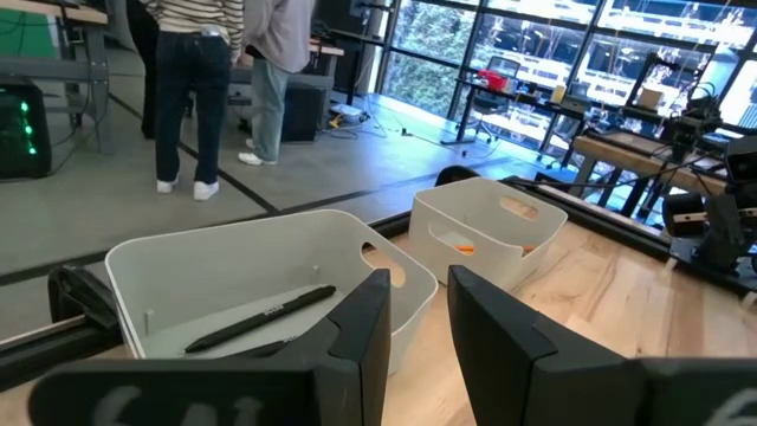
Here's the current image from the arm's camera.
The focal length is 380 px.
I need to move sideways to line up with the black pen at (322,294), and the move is 0.07 m to the left.
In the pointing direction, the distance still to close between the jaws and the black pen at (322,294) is 0.22 m.
